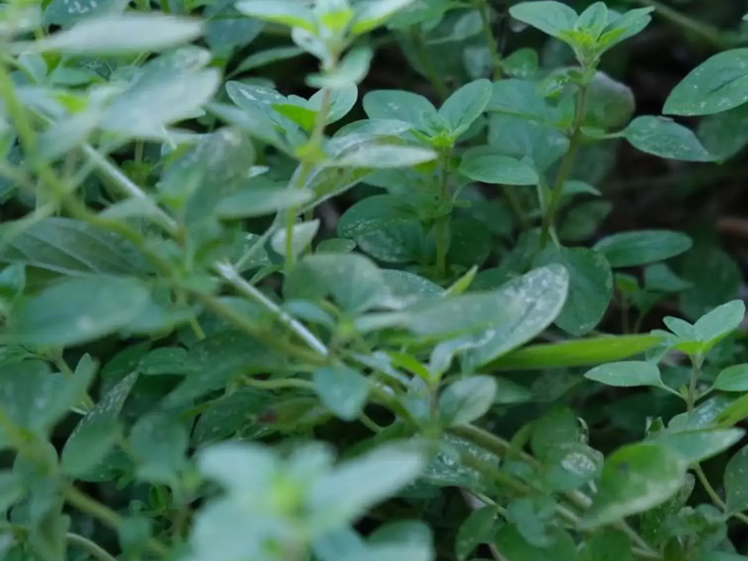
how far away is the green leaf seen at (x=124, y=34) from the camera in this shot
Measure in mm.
about 321 mm
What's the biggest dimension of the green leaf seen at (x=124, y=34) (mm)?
about 24 mm
